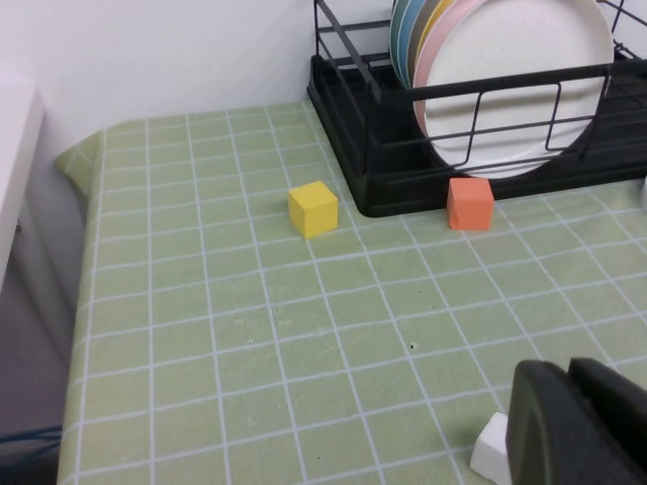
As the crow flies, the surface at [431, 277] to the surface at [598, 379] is 18 in.
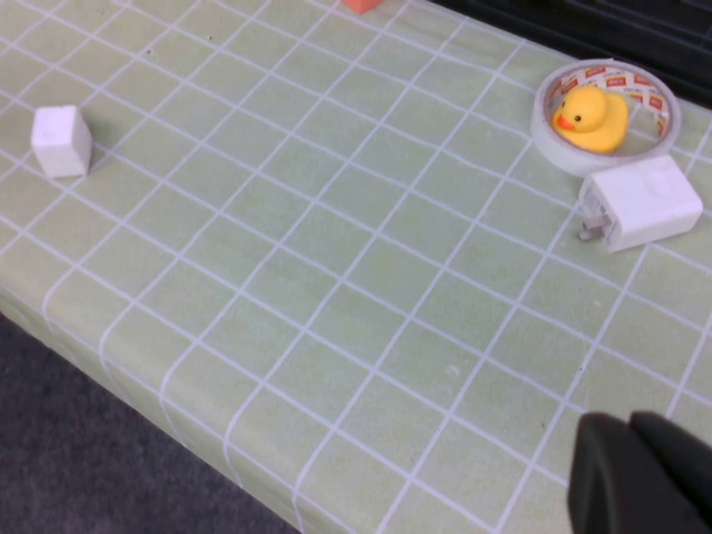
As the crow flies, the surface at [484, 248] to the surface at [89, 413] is 37 in.
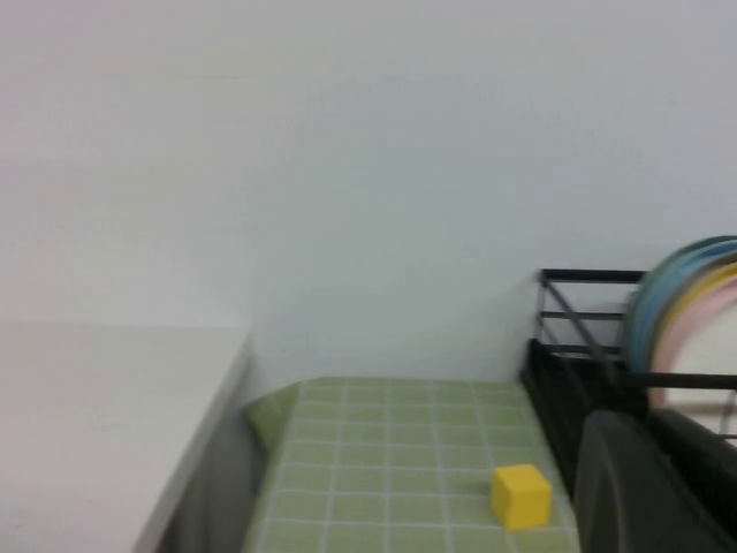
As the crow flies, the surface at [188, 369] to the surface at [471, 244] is 13 in.
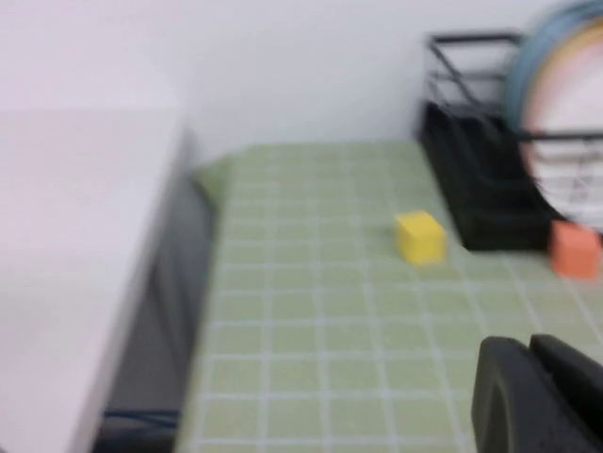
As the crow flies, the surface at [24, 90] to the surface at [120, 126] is 5 in.
